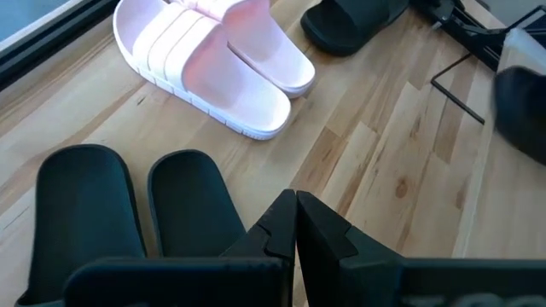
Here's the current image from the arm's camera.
measured depth of the pink-and-white slide at (x=171, y=39): 31 cm
gripper translation to the black slide at (x=88, y=226): 18 cm to the left / 9 cm down / 12 cm forward
L/R of the pink-and-white slide at (x=171, y=39) w.r.t. gripper: Left
wrist cam up-down from the gripper's centerline to the pink-and-white slide at (x=171, y=39): 7 cm up
